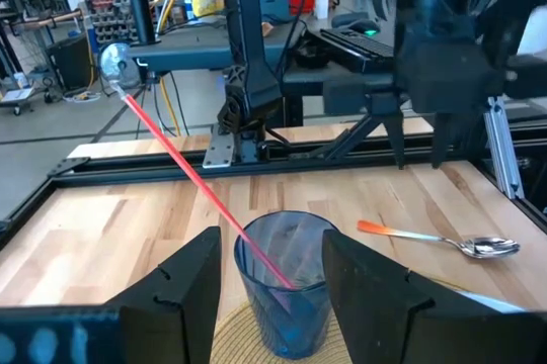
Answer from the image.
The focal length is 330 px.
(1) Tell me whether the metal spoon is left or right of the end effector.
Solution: right
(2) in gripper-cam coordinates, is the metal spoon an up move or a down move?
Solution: down
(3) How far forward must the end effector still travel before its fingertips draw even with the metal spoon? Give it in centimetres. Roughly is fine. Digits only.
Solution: 23
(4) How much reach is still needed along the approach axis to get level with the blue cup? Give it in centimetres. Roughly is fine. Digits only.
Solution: 17
